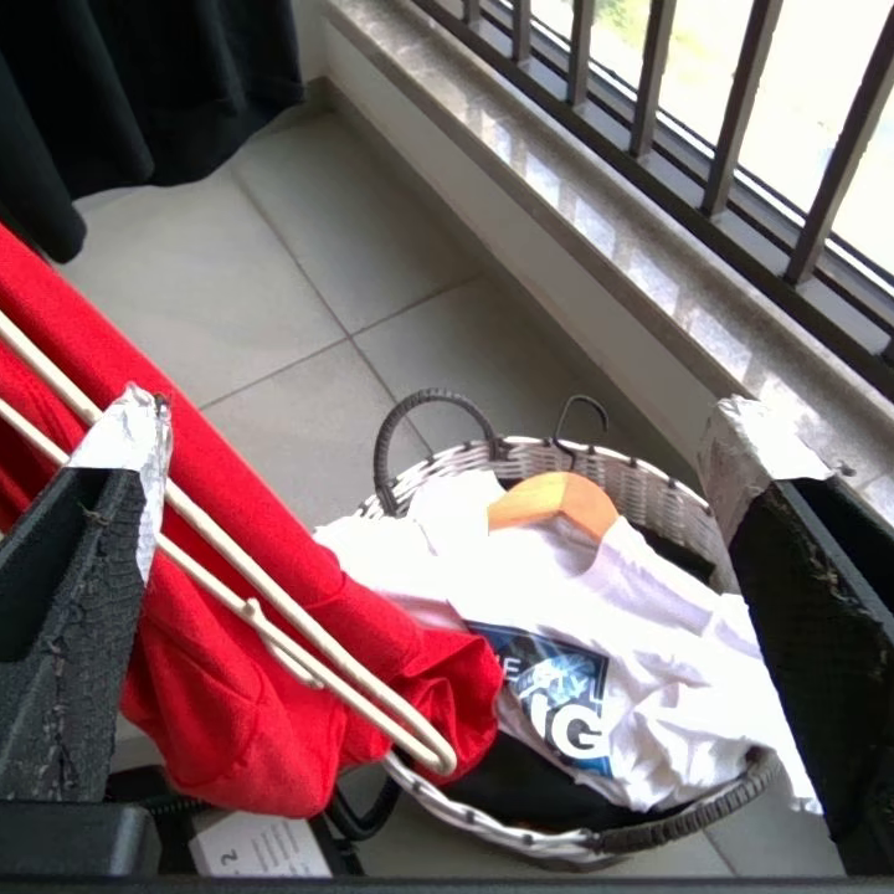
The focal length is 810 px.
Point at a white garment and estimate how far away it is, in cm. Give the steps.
Position in the image: (637, 697)
Edge pixels: (522, 741), (650, 547)
Apparent size = sqrt((650 - 522)**2 + (741 - 547)**2) = 232 px
Actual size ~ 19.4 cm
Depth = focal length * actual size / apparent size = 810 * 19.4 / 232 = 67.7 cm
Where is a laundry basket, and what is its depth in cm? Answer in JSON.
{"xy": [659, 504], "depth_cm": 74.7}
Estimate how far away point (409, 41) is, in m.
1.288
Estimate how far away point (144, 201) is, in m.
1.639
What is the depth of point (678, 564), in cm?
73.6
